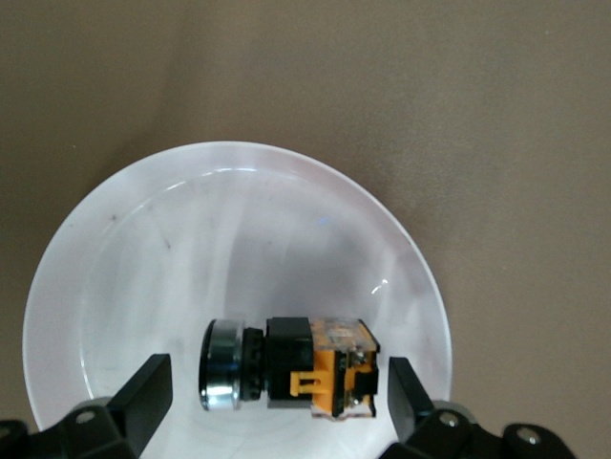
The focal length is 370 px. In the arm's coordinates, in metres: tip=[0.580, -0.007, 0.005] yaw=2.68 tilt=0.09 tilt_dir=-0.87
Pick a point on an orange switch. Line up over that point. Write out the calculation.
Orange switch: at (291, 367)
Where the gripper would land: (283, 365)
Offset right in the image ≈ 0.007 m
Offset up in the image ≈ 0.010 m
Image right, in the arm's axes = (cos(yaw), sin(yaw)) = (cos(2.68), sin(2.68)) = (-0.895, 0.445)
Image up, in the arm's axes = (-sin(yaw), cos(yaw)) = (-0.445, -0.895)
Move = offset right × image right + offset up × image up = 0.007 × (-0.895, 0.445) + 0.010 × (-0.445, -0.895) = (-0.011, -0.006) m
New position = tip + move = (0.580, -0.007) + (-0.011, -0.006) = (0.569, -0.013) m
Length of the move = √((-0.011)² + (-0.006)²) = 0.013 m
Lined up before the move (within 0.02 m)? 0.013 < 0.02, so yes
